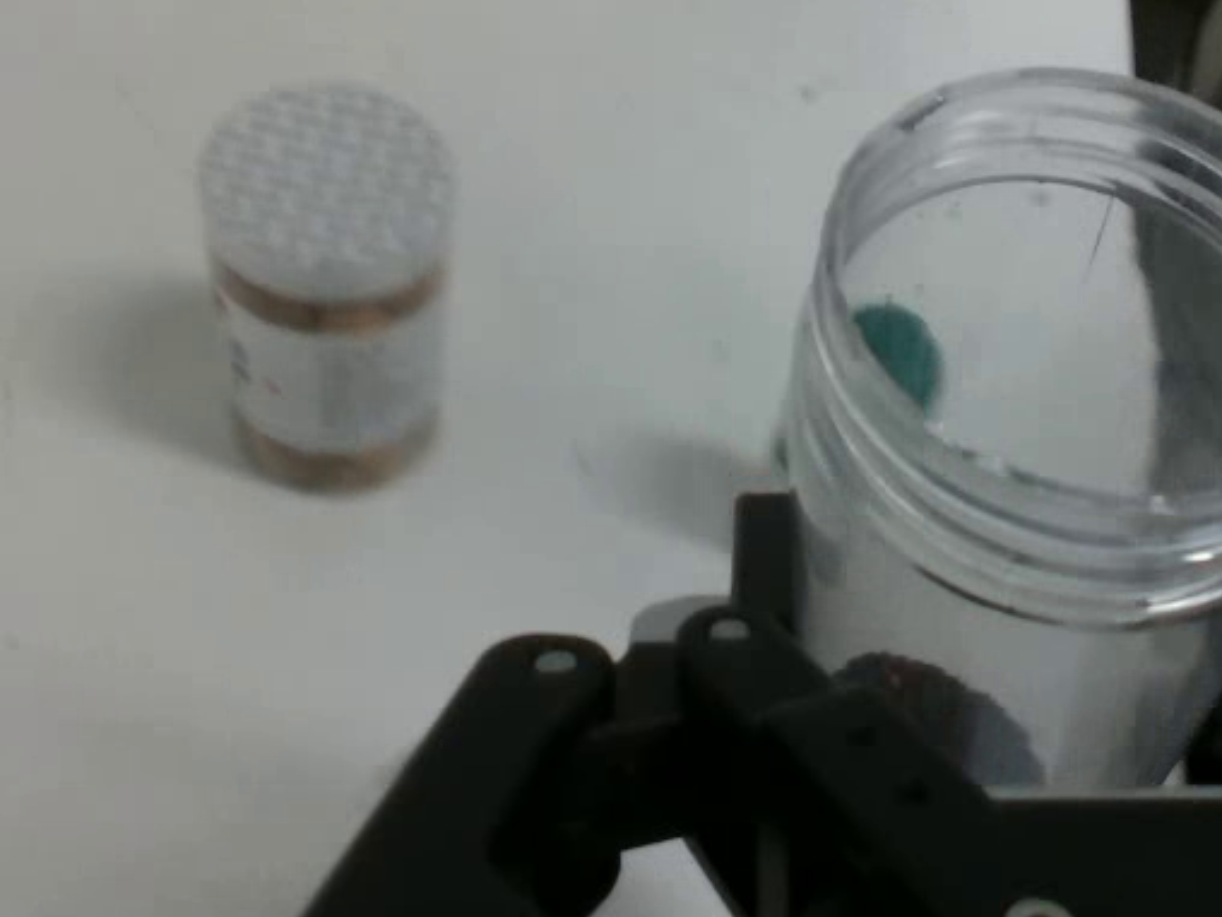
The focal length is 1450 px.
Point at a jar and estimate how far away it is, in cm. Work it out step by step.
Pixel: (323, 181)
Opposite edges: (215, 286), (443, 286)
Apparent size = 443 - 215 = 228 px
True size ≈ 5.8 cm
Distance from the camera = focal length × true size / apparent size = 1450 × 5.8 / 228 = 36.9 cm
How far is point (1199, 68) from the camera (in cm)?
124.1
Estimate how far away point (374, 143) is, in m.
0.386
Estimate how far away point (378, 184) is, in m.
0.379
